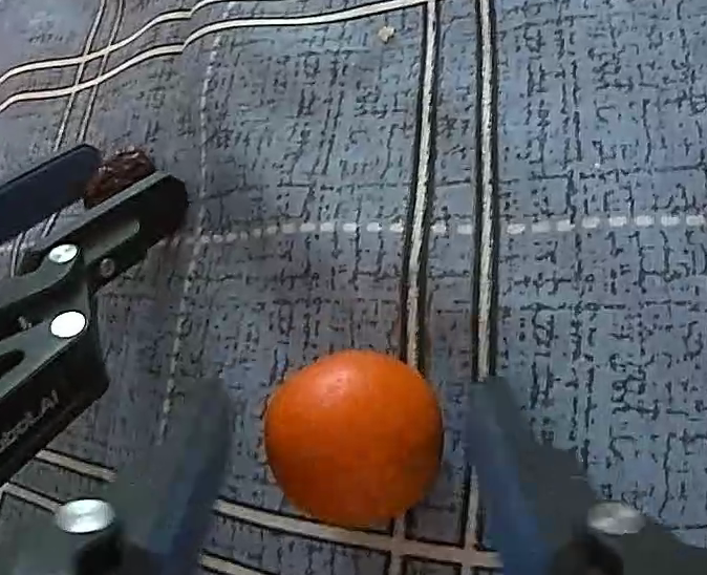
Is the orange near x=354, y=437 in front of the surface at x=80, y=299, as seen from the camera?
Yes.

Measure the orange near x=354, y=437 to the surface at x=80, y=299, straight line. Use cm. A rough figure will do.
About 7 cm.

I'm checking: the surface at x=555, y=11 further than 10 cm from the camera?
Yes.

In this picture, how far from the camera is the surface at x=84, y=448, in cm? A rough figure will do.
About 17 cm.

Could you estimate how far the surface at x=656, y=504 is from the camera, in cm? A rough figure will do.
About 10 cm.

